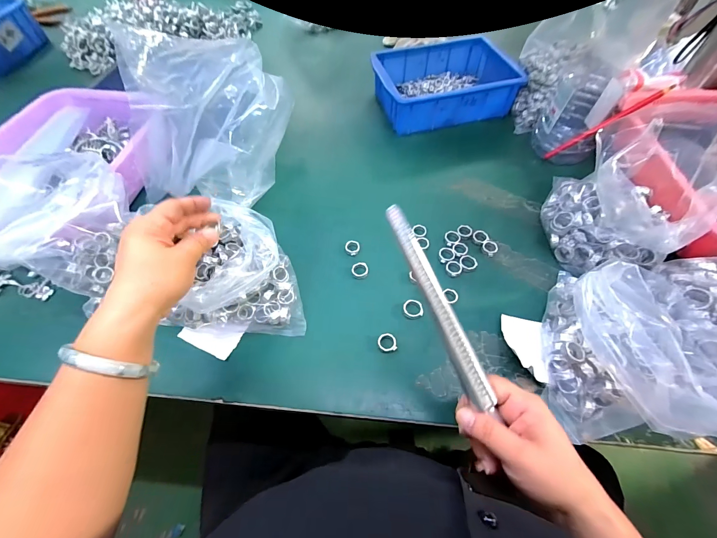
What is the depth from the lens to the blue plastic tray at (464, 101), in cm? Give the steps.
Edges: (376, 98), (525, 72)
Real size across the view ≈ 28.9 cm
Size in the image = √((525 - 376)² + (98 - 72)²) = 151 px
Focal length ≈ 310 px
Depth = focal length × real size / size in the image = 310 × 28.9 / 151 = 59.3 cm
